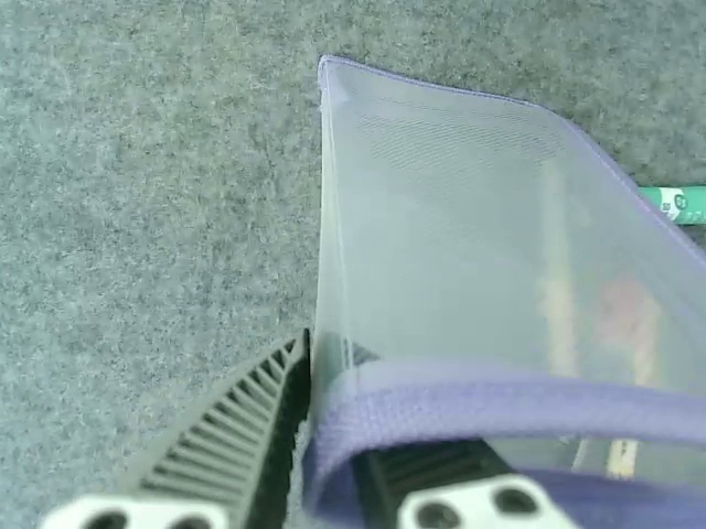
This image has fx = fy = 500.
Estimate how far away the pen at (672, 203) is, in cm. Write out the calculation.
Real size ~ 1.7 cm
Opposite edges: (672, 187), (672, 220)
Size in pixels = 220 - 187 = 33 px
Depth = focal length * real size / size in pixels = 500 * 1.7 / 33 = 25.8 cm
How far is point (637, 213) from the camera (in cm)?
24.6
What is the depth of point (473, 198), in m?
0.234
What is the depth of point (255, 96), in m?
0.259
